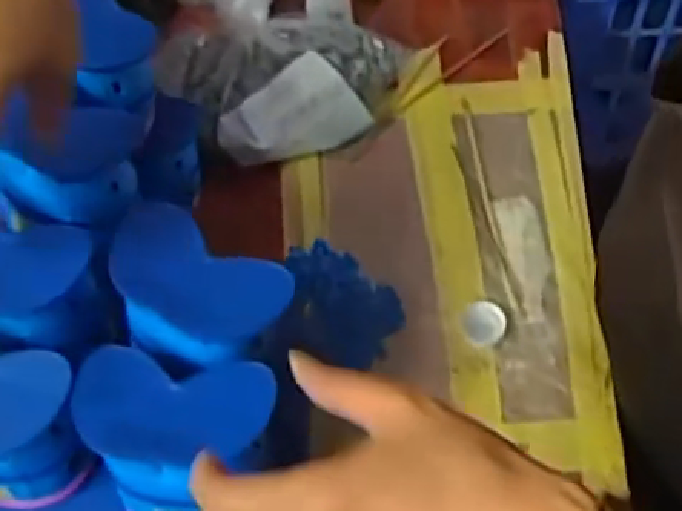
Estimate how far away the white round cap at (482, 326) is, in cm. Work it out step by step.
Edge pixels: (485, 300), (485, 346)
Real span ≈ 3.1 cm
Span in pixels = 346 - 300 = 46 px
Focal length ≈ 870 px
Depth = focal length · real span / span in pixels = 870 · 3.1 / 46 = 58.6 cm
